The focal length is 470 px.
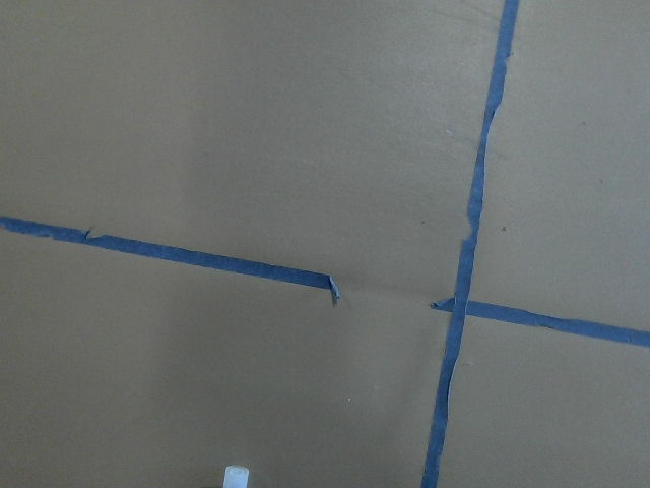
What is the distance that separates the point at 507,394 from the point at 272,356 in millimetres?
161

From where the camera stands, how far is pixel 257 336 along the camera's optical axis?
328 mm

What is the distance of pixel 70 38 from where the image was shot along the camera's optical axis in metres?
0.351

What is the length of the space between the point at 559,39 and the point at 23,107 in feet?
1.289

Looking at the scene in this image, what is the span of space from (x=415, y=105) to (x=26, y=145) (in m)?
0.287

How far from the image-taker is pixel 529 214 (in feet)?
1.060

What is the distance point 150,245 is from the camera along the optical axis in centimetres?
33.7

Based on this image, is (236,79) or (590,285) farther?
(236,79)

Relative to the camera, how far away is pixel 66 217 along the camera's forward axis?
34.2cm

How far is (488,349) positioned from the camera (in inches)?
12.53

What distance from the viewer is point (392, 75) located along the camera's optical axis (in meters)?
0.335

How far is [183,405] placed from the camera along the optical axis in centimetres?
32.7

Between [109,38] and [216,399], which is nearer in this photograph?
[216,399]

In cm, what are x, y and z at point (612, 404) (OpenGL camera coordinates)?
(19.1, -10.7, -31.1)

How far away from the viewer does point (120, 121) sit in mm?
345

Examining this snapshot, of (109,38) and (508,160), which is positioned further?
(109,38)

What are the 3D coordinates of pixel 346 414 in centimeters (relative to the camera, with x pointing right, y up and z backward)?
(1.4, -11.7, -32.1)

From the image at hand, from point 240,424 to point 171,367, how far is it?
0.063m

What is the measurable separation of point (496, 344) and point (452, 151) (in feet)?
0.444

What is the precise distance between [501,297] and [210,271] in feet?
0.664

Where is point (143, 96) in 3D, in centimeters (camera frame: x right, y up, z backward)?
(-13.4, 10.8, -34.5)
